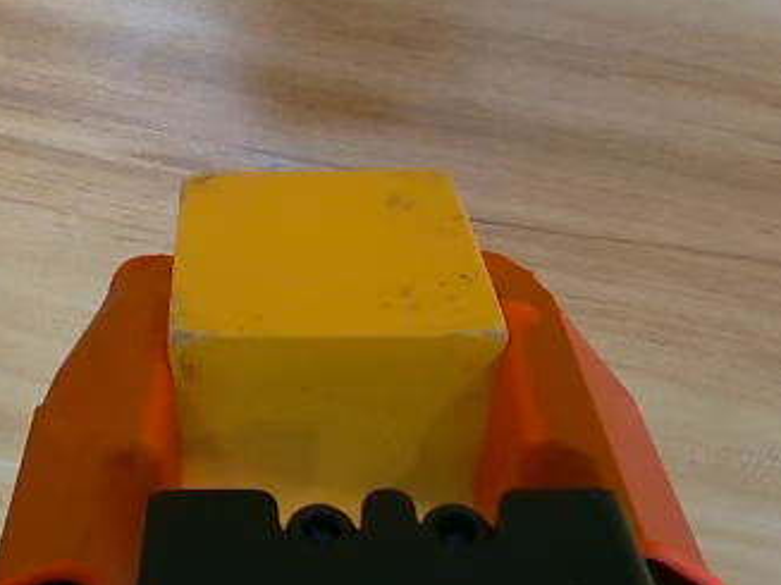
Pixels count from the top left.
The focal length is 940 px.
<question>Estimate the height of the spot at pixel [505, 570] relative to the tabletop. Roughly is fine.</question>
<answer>14 cm.</answer>
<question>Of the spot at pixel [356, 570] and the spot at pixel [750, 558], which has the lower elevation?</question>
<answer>The spot at pixel [750, 558].</answer>
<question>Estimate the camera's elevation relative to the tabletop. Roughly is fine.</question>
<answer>20 cm.</answer>
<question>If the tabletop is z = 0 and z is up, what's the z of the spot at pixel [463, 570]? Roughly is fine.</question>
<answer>14 cm.</answer>
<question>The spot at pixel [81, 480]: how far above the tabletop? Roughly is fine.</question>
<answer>12 cm.</answer>
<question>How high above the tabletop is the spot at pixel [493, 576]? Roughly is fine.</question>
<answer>14 cm.</answer>
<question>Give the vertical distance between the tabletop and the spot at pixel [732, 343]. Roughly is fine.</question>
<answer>0 cm.</answer>
